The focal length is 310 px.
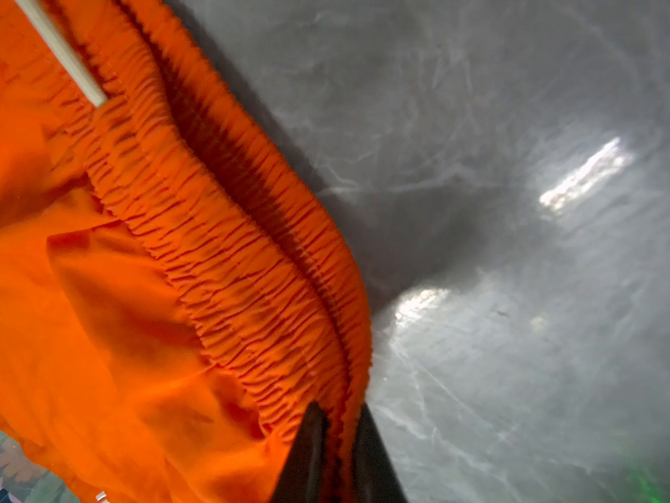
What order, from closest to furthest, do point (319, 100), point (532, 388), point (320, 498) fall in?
point (320, 498), point (319, 100), point (532, 388)

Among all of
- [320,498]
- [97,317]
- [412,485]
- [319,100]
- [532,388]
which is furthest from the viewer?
[412,485]

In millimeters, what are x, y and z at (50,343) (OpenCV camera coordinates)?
(-180, 55, 196)

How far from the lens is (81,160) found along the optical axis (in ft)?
0.368

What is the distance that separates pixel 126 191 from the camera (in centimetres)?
10.7

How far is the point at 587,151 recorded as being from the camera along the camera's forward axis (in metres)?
0.073

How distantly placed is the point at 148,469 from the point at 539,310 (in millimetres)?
248

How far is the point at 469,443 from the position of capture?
13.3cm

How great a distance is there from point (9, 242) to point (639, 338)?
25.1 centimetres

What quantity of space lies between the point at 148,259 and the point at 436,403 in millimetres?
128

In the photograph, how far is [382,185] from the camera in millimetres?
94

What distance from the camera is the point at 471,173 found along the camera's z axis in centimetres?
8.4

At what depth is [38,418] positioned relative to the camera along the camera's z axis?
0.237m

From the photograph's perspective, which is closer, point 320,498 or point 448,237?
point 320,498

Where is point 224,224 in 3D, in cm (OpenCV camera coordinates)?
(-3.6, -0.8, 10.1)

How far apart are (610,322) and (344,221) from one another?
3.31 inches

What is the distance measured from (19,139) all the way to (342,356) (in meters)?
0.152

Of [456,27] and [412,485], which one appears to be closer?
[456,27]

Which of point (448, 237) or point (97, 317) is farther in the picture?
point (97, 317)

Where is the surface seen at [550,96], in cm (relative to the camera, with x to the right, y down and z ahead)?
(5.1, -3.4, 7.1)

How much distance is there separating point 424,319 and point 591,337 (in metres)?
0.049

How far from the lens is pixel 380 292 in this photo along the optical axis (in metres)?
0.112

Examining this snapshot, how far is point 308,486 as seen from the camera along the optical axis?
64 millimetres
